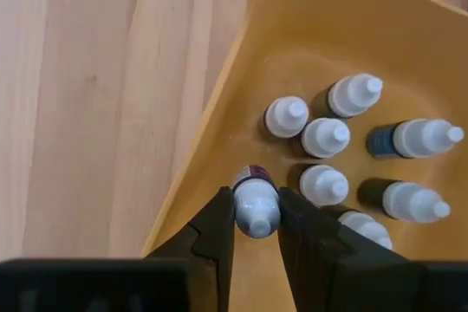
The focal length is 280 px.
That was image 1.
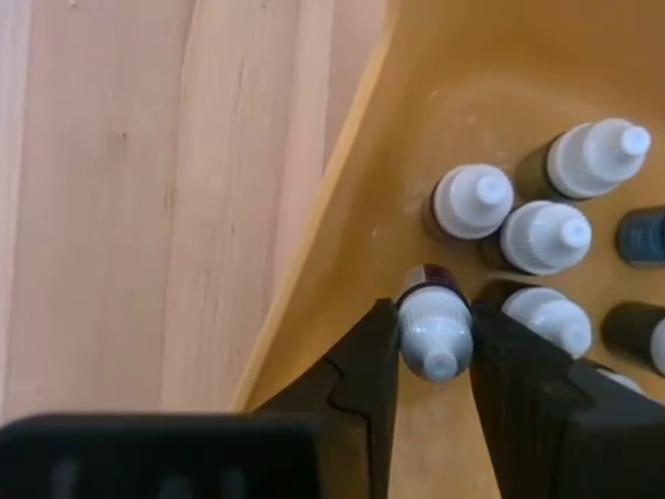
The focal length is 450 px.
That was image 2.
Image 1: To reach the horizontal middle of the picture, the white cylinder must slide left.
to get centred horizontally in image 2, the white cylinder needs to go left.
